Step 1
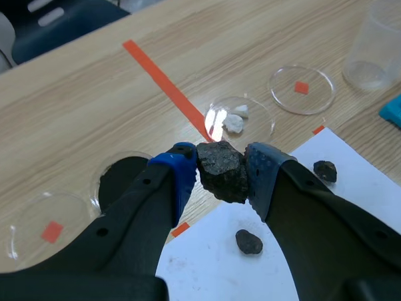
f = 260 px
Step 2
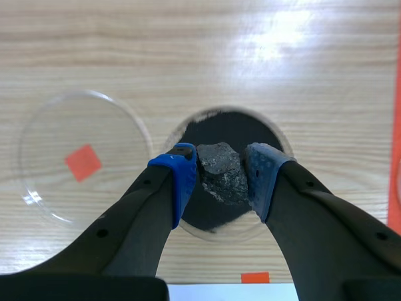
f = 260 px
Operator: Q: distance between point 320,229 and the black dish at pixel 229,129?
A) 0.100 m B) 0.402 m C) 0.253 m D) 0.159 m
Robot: A) 0.100 m
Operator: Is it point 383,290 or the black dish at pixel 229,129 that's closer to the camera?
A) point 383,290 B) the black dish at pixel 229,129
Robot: A) point 383,290
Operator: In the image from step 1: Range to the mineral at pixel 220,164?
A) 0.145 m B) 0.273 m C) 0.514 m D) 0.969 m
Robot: A) 0.145 m
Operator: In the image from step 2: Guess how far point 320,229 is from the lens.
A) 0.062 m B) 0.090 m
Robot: B) 0.090 m
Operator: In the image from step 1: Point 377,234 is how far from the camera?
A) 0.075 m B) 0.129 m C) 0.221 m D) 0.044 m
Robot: A) 0.075 m
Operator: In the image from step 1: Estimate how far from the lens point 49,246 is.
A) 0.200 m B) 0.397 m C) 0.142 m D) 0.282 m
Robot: D) 0.282 m
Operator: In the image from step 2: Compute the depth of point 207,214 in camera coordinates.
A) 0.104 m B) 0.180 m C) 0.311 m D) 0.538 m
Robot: B) 0.180 m
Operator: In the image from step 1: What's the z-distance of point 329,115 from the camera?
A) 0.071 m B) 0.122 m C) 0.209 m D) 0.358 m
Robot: D) 0.358 m
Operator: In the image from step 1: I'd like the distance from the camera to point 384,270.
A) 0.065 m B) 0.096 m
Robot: A) 0.065 m
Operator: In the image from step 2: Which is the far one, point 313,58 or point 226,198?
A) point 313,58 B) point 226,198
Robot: A) point 313,58
